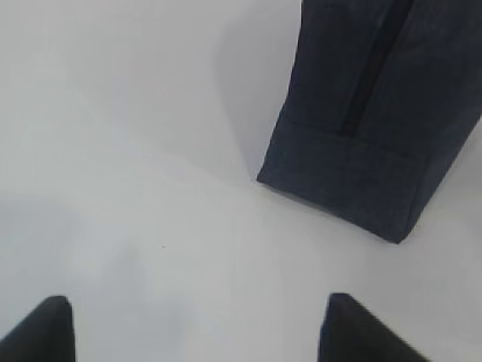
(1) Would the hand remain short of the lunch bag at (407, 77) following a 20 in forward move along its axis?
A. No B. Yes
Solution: A.
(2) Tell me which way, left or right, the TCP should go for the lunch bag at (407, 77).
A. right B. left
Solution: A.
